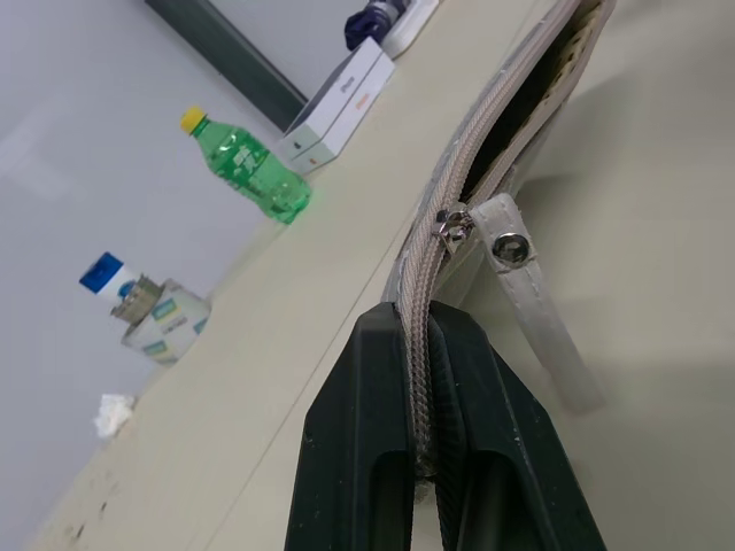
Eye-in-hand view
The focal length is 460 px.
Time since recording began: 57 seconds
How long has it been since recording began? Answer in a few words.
57 seconds
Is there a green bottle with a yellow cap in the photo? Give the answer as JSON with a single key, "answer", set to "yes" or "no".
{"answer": "yes"}
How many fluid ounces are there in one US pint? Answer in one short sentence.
One US pint is 16 US fluid ounces.
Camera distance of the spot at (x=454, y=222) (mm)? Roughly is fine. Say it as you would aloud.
Ninety-three millimetres
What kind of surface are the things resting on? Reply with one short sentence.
They are on a plain, cream-coloured tabletop.
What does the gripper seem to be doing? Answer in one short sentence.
It seems to be gripping the end of a zippered pouch, perhaps to hold or move it.
